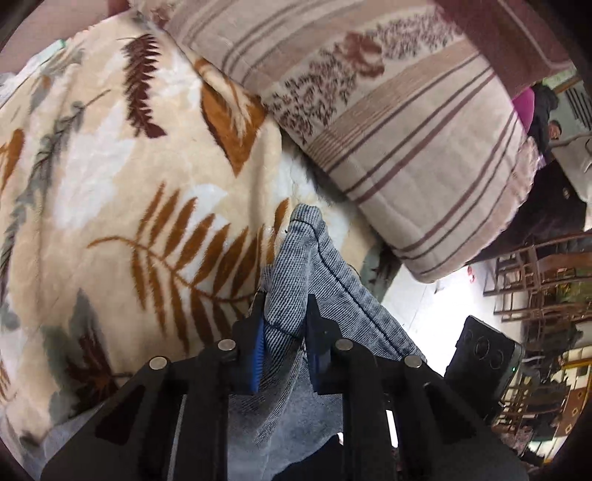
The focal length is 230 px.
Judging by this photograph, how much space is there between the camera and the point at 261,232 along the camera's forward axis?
0.190 metres

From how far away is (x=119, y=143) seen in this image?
162 millimetres

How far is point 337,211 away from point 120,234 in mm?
204

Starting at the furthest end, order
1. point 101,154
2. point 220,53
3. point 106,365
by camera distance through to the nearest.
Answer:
point 220,53 → point 101,154 → point 106,365

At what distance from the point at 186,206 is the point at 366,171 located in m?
0.161

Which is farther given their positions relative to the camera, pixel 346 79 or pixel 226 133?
pixel 226 133

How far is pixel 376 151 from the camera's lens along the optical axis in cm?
18.3

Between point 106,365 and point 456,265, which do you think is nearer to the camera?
point 106,365

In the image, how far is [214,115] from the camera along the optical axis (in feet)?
0.666

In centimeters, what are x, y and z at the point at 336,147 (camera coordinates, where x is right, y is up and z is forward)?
(4.8, 8.6, 19.2)

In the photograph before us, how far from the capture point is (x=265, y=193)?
0.649 feet

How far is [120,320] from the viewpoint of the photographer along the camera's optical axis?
0.135m

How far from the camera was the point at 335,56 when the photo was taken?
0.528 feet

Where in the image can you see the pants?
(315,259)

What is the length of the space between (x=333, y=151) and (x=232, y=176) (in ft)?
0.310

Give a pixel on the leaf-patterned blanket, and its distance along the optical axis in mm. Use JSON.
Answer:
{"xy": [111, 185], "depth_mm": 153}

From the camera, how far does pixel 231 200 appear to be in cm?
19.0

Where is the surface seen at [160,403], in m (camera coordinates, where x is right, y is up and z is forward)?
(-0.037, -0.048, 0.048)

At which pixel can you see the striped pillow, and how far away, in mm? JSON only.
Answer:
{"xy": [407, 122], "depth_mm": 170}

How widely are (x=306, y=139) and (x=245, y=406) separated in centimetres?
21.5
